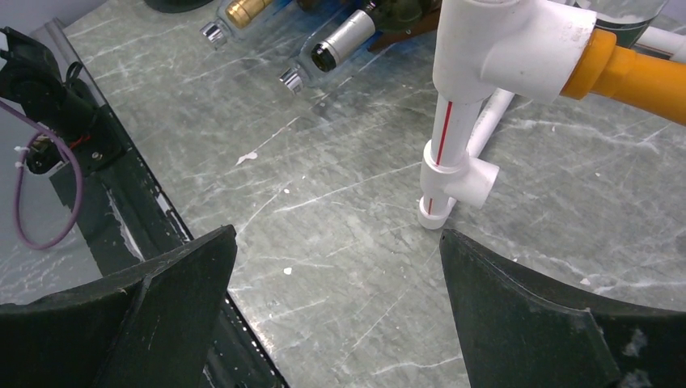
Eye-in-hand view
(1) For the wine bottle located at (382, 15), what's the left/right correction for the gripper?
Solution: 4 centimeters to the right
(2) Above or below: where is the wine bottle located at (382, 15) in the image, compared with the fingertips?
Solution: above
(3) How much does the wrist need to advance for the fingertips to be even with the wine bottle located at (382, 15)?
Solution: 29 centimeters
